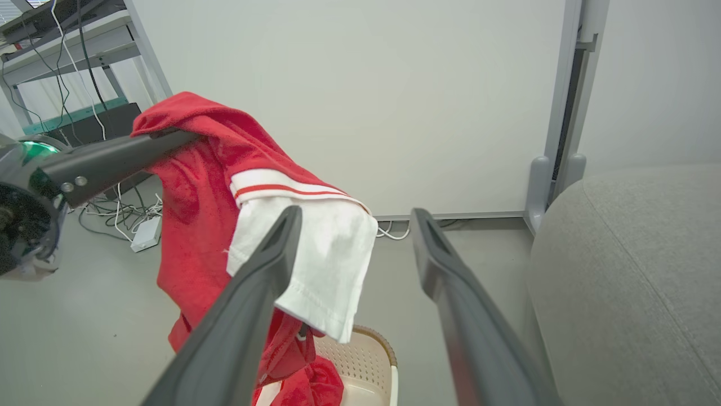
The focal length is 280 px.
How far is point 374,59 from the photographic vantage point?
0.623m

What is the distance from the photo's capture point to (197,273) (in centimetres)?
16.3

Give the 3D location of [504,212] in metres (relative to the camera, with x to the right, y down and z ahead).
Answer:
(0.415, 0.031, 0.776)

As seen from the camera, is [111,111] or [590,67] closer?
[590,67]

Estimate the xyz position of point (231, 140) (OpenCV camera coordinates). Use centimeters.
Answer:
(-7.2, -3.5, 15.4)

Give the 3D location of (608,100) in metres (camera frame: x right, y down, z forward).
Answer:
(0.545, -0.220, 0.574)

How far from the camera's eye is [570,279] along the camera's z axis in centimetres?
34.3

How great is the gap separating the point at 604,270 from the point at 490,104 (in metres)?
0.452

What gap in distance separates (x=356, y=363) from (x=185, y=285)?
0.429 meters

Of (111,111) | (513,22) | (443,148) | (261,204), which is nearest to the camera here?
(261,204)

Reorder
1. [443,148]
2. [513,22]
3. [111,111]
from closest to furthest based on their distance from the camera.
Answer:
[513,22] → [443,148] → [111,111]

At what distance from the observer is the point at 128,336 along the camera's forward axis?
728 millimetres

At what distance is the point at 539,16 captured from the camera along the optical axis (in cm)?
52.1

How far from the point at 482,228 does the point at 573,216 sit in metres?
0.491

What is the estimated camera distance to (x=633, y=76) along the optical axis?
21.20 inches

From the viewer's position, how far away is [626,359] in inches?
9.17

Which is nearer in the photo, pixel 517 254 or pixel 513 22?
pixel 513 22

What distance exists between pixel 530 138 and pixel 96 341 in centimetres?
127.5

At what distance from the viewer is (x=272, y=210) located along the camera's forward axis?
0.145 metres

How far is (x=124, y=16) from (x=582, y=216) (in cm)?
119.3

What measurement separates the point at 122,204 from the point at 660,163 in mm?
2234

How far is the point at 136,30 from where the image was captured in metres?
0.686

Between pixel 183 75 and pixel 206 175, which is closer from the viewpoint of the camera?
pixel 206 175
